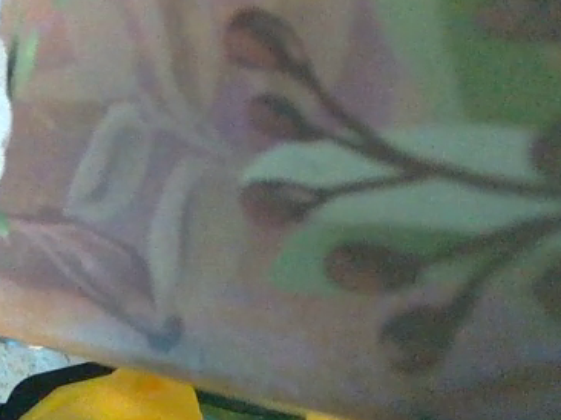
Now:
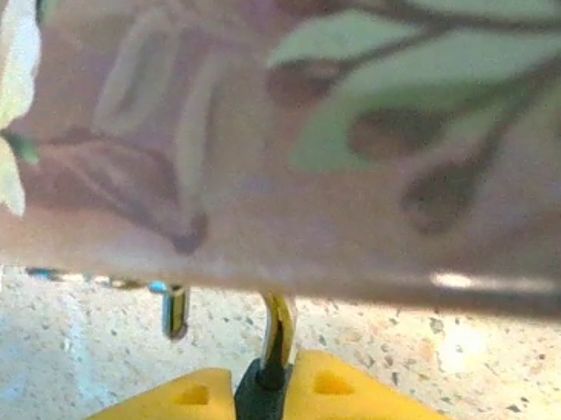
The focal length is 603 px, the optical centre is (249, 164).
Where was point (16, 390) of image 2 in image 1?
out of view
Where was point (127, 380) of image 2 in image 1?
out of view
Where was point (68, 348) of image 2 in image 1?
out of view
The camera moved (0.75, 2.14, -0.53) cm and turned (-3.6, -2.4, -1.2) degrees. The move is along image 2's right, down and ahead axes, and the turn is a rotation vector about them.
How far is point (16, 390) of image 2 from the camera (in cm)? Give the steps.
Match in image 1: out of view, so can't triangulate
Depth ≈ 30.6 cm
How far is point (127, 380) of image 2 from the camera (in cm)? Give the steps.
Match in image 1: out of view, so can't triangulate
Depth ≈ 22.2 cm
